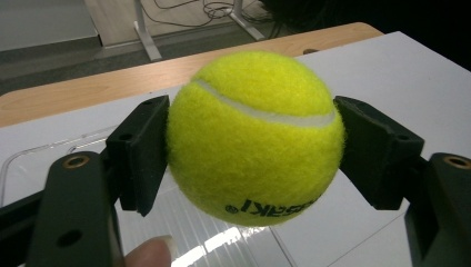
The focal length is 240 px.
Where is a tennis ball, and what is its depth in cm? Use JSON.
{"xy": [256, 126], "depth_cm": 7.7}
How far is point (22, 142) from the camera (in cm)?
27.6
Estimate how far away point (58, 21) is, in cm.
143.1
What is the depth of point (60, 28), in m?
1.46
